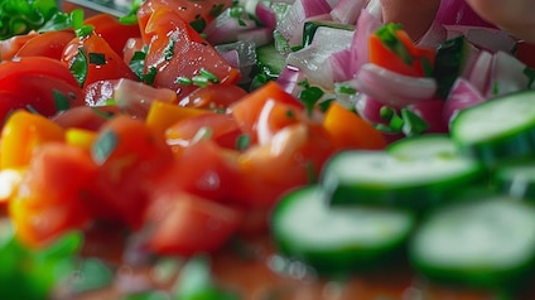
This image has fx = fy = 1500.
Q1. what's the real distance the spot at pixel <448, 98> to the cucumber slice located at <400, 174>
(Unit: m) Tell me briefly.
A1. Roughly 0.056 meters in a straight line.

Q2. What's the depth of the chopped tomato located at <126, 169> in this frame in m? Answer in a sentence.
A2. It's about 0.355 meters away.

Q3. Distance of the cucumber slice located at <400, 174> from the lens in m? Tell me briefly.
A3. 0.346 meters.

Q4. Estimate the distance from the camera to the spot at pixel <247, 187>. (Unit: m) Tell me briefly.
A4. Around 0.359 meters.

